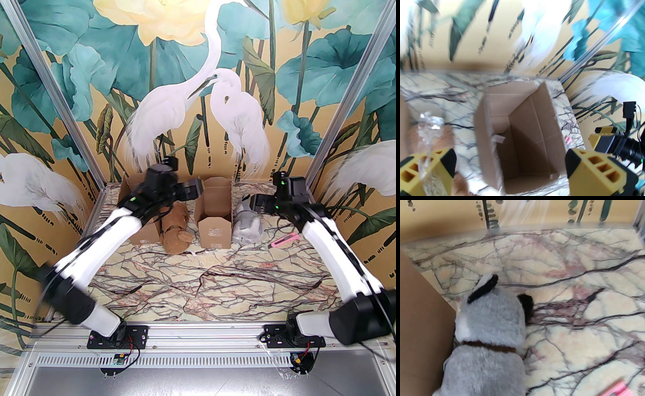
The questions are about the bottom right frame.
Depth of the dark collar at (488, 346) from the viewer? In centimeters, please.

25.5 centimeters

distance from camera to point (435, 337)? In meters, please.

0.267 meters

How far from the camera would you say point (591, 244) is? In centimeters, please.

43.7 centimeters

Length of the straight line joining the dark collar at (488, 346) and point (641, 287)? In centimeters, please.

33.6 centimeters

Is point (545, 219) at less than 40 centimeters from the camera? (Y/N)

N

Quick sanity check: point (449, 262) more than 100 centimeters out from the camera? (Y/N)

N

